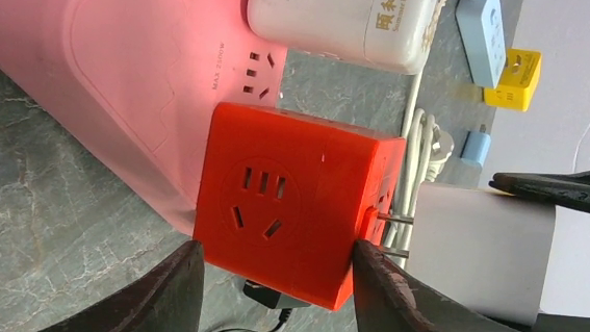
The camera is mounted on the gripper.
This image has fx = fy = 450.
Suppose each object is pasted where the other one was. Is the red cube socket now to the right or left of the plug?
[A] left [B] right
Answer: B
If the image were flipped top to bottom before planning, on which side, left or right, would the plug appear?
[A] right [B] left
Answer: A
